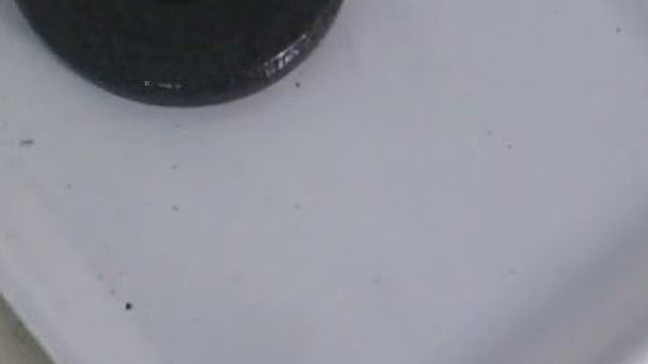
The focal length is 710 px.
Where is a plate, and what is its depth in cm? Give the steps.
Position in the image: (177, 9)
Edges: (25, 17), (335, 17)
Span in pixels = 335 − 25 = 310 px
True span ≈ 8.0 cm
Distance from the camera = focal length × true span ÷ span in pixels = 710 × 8.0 ÷ 310 = 18.3 cm
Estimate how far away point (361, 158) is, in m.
0.196
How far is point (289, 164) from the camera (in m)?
0.194
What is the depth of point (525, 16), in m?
0.206
